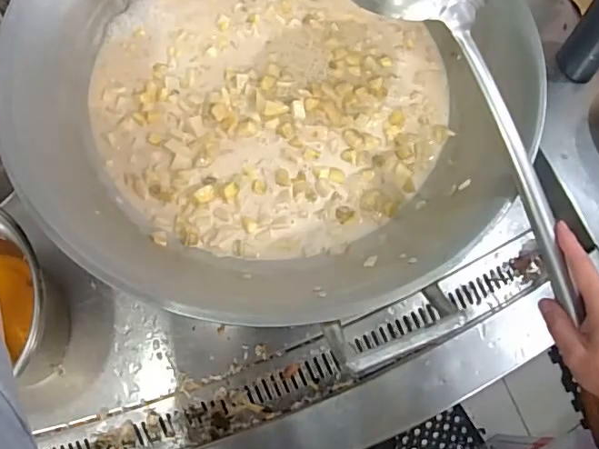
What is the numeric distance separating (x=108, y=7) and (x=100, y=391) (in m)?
0.479

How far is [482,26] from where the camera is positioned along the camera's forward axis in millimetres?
567

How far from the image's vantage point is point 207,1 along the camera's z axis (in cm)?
61.9

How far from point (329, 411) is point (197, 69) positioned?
0.414m

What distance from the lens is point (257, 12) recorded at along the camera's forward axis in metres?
0.615

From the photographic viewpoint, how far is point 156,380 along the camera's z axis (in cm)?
67.1

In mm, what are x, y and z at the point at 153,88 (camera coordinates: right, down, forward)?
(-158, -146, 578)

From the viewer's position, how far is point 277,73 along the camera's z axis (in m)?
0.590

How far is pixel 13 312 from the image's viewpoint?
24.45 inches

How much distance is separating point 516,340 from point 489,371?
5.0 centimetres

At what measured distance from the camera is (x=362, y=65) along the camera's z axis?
23.61 inches

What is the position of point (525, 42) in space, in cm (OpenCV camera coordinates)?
(23.5, -17.5, 51.6)

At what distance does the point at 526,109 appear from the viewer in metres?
0.500

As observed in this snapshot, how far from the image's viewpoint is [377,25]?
62.0 cm

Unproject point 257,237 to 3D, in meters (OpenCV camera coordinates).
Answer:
(-0.040, 0.012, 0.541)
